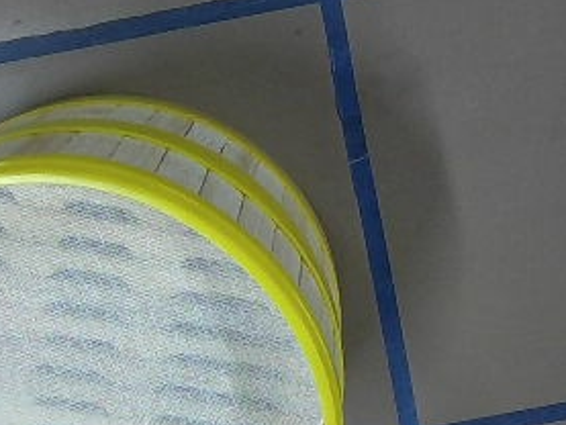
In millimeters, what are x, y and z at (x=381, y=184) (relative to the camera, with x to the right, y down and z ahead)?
(48, -14, 467)

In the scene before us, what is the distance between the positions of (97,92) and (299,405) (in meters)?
0.176

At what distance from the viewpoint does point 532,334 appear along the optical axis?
48.8 cm

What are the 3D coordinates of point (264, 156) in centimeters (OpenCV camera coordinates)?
(-0.9, -2.7, 45.9)

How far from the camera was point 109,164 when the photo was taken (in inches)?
13.73

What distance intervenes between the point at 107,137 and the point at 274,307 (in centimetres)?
9.6

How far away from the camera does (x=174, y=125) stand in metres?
0.425

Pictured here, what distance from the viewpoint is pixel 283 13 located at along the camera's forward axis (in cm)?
44.3

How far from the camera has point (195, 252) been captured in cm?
38.8

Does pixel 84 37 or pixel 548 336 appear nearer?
pixel 84 37

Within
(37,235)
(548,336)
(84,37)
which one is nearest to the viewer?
(37,235)

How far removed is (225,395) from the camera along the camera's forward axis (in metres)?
0.408

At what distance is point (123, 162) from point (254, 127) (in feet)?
0.373

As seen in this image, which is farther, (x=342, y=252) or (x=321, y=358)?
(x=342, y=252)

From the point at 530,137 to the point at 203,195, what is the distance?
179mm

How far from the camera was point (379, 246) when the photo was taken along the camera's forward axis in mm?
477

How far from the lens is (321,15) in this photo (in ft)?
1.450

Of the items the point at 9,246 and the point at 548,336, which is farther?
the point at 548,336

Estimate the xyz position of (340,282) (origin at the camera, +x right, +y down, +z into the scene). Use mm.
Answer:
(29, 35, 484)

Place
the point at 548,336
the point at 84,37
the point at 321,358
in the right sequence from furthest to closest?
the point at 548,336, the point at 84,37, the point at 321,358

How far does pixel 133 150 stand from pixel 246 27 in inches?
4.09

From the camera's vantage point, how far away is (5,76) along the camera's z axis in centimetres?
45.9
